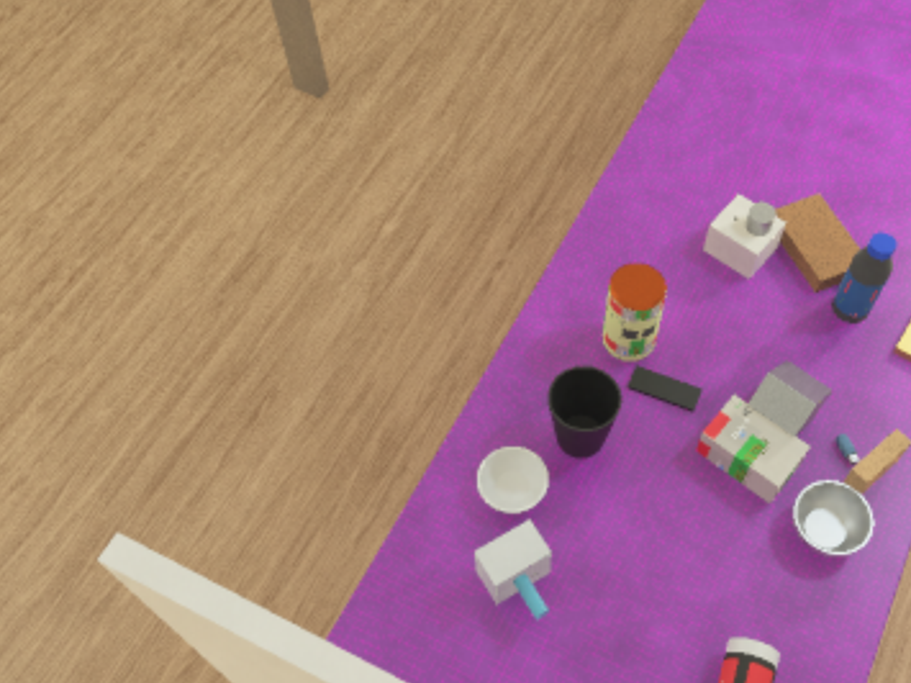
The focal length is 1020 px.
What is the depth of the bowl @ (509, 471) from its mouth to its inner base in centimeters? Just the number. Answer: 2.1
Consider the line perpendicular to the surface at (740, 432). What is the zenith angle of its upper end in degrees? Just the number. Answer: 0
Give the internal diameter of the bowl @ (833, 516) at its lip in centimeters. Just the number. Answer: 8.0
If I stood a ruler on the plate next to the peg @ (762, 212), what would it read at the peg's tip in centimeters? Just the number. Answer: 2.7
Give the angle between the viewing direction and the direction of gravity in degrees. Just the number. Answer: 31
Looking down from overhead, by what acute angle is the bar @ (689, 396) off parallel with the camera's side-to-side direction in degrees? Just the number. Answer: 25
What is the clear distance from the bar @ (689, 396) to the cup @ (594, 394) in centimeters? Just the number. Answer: 5.6
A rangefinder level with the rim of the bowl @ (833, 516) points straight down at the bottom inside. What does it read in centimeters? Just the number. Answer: 3.5
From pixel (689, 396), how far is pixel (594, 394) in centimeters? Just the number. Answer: 12.7
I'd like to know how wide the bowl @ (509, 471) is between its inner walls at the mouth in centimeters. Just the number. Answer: 7.3
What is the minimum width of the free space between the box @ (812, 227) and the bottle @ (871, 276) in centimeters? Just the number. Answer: 1.2
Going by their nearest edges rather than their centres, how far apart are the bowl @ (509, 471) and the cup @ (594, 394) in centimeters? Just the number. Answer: 3.1
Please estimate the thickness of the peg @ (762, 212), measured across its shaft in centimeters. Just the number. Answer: 3.3
